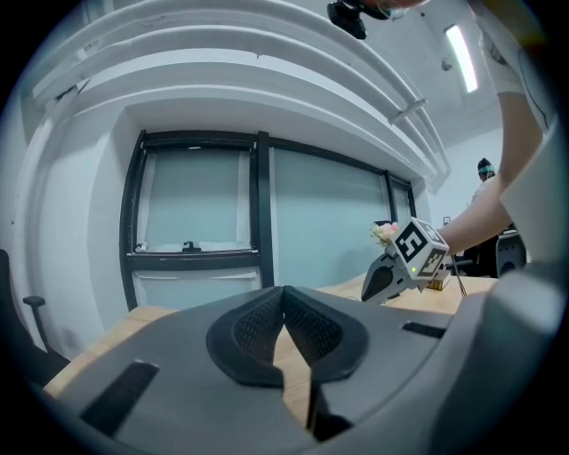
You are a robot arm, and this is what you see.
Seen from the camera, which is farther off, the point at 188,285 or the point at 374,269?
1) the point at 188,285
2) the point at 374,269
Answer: 1)
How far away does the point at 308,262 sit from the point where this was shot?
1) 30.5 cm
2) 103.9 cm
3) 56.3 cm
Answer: 2)
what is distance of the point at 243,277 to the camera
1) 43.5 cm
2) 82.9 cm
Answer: 2)
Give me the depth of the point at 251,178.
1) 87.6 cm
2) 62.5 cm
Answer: 1)
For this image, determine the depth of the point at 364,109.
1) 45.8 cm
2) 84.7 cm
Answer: 2)
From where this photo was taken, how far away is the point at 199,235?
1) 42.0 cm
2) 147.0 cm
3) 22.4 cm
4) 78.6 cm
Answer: 4)
